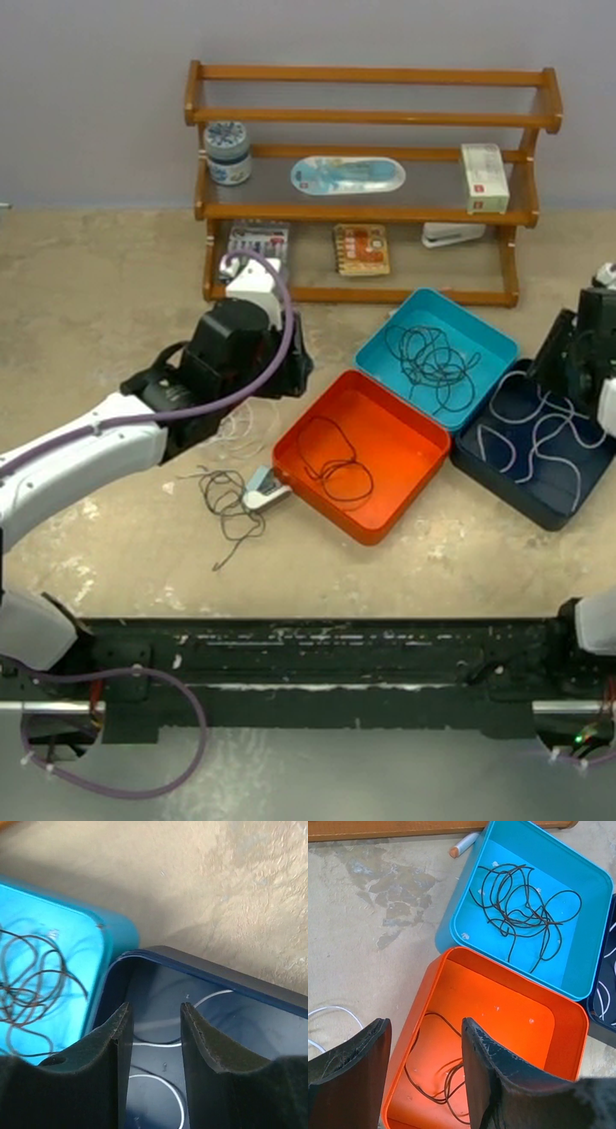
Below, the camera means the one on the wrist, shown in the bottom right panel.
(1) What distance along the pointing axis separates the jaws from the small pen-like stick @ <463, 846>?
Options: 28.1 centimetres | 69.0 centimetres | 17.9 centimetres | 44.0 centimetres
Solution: 28.1 centimetres
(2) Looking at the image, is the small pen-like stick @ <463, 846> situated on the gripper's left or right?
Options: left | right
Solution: right
